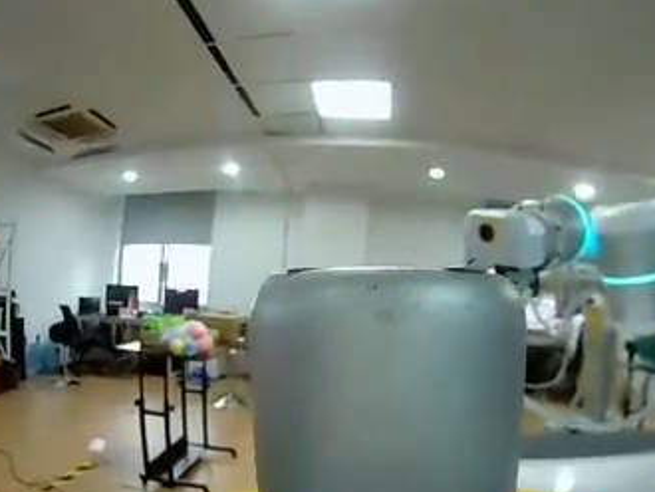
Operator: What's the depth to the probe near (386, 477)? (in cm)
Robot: 6.5
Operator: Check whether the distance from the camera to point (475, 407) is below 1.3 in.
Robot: no
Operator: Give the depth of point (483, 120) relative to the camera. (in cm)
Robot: 334.5
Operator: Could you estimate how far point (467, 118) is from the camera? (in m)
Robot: 3.354
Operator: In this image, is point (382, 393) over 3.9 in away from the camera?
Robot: no
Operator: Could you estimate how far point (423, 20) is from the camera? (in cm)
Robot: 218.5
